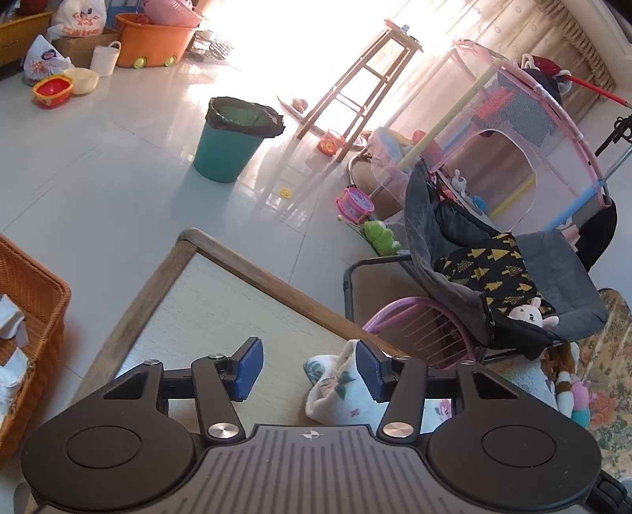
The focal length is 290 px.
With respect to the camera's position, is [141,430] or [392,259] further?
[392,259]

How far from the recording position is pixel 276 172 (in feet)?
4.319

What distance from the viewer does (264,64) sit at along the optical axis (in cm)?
207.0

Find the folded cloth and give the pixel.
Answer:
(340,395)

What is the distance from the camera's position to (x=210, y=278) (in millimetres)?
236

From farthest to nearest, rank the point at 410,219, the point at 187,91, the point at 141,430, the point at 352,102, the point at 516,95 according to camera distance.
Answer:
1. the point at 352,102
2. the point at 187,91
3. the point at 516,95
4. the point at 410,219
5. the point at 141,430

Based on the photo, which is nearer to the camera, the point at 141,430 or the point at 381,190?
the point at 141,430

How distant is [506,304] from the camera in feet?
2.608

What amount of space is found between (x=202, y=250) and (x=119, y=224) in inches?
26.03

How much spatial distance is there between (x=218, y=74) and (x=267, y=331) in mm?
2261

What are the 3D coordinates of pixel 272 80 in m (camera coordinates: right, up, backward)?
(-0.351, 1.654, -2.138)

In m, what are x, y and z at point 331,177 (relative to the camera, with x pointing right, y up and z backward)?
(0.101, 0.534, -1.601)

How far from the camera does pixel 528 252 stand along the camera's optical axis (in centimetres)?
96.2

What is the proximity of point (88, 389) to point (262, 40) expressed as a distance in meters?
2.728

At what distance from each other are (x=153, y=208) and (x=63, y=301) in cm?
52.4

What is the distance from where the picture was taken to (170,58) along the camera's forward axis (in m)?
1.388

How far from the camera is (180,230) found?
82.2 centimetres

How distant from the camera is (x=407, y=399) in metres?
0.073
